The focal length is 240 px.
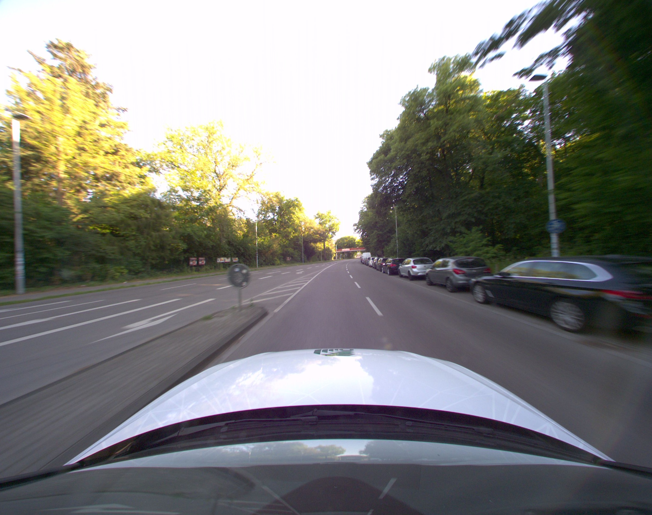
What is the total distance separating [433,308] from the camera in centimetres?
727

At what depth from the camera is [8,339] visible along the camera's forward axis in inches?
203

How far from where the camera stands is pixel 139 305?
8.84m

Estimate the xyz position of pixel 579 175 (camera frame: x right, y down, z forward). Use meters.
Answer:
(8.58, -2.76, 8.42)

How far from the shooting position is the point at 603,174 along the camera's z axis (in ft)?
26.0

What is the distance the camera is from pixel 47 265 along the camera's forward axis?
44.7 feet

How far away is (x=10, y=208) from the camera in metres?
12.0

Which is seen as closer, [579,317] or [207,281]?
[579,317]

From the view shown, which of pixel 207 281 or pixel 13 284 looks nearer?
pixel 13 284

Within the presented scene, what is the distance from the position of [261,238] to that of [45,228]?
3260 centimetres

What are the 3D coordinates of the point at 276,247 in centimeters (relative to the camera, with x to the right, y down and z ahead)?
(-1049, -167, 4692)

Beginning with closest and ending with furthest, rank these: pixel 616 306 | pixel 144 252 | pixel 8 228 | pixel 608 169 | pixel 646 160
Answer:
pixel 616 306 → pixel 646 160 → pixel 608 169 → pixel 8 228 → pixel 144 252

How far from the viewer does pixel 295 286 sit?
45.8ft

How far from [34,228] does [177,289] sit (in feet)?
24.6

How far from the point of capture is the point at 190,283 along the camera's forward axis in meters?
17.2

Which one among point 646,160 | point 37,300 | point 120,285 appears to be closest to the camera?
point 646,160

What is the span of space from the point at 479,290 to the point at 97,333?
1030 centimetres

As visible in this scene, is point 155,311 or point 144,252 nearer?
point 155,311

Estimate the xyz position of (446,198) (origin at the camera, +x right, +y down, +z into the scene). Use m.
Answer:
(11.35, -5.60, 23.95)

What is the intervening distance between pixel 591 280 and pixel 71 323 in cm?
1191

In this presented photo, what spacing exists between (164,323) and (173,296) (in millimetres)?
5422

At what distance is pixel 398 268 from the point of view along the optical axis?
19.7 meters

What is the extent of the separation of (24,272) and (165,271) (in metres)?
13.5
